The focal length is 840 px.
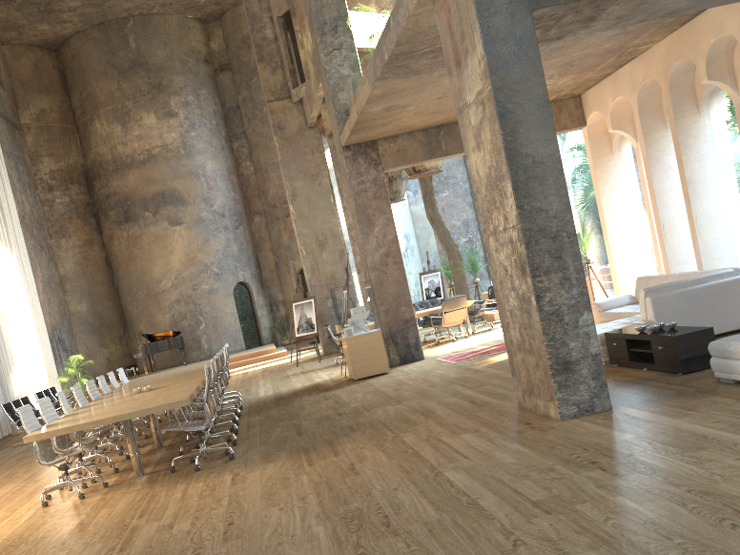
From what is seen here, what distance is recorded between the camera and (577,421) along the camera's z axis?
6.73 metres

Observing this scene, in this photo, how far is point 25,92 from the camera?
27207 millimetres

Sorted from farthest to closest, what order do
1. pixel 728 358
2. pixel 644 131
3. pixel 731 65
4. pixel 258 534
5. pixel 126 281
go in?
1. pixel 126 281
2. pixel 644 131
3. pixel 731 65
4. pixel 728 358
5. pixel 258 534

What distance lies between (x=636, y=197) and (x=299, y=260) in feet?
39.4

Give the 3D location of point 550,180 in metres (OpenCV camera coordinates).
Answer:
(1.45, -0.76, 6.93)

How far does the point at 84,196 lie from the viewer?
28217 mm

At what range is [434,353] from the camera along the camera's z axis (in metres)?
15.3

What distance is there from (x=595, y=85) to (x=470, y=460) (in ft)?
32.5

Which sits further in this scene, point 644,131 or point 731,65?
point 644,131

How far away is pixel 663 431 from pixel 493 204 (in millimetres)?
2553

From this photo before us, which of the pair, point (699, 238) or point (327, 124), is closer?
point (699, 238)

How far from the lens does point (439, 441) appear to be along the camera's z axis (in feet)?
23.2

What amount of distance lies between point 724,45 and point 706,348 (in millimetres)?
5143

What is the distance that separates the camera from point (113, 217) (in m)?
27.8

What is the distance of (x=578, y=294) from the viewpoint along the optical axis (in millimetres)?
6921

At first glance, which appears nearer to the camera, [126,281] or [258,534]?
[258,534]

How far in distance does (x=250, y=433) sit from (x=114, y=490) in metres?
2.28

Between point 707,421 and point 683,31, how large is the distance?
741cm

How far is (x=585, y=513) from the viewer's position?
14.3 feet

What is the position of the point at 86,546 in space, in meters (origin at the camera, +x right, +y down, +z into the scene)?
(-2.11, 2.00, 5.97)

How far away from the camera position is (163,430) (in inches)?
325

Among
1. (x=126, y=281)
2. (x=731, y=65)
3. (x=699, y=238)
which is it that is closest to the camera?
(x=731, y=65)

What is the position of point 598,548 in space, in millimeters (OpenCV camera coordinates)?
(1052, 1249, 3810)
